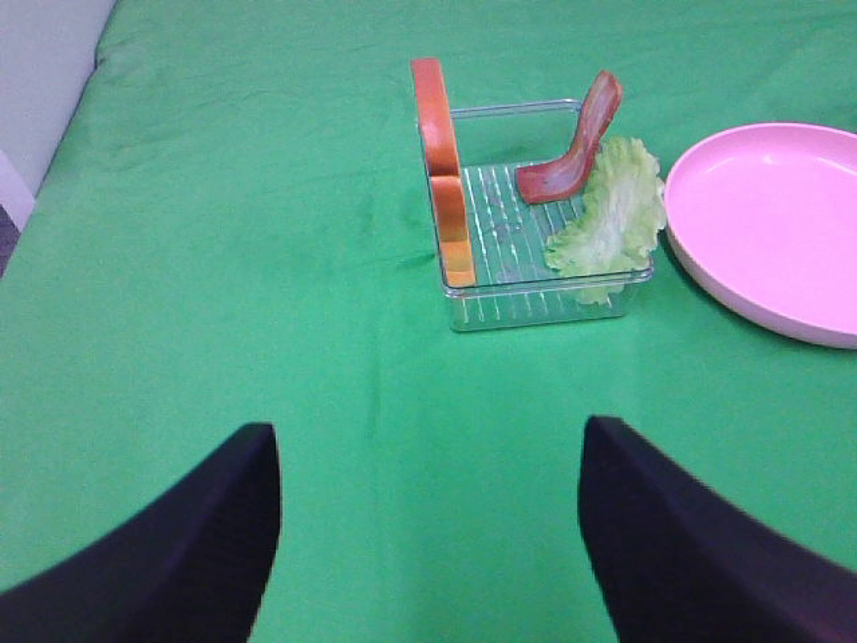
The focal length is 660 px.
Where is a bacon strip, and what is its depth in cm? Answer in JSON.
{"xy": [555, 180], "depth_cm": 53.5}
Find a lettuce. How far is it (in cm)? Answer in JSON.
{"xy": [613, 235], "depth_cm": 45.1}
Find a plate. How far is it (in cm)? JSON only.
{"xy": [759, 197], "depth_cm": 50.9}
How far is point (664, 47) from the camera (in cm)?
66.9
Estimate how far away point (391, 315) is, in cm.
45.4
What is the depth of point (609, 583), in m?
0.107
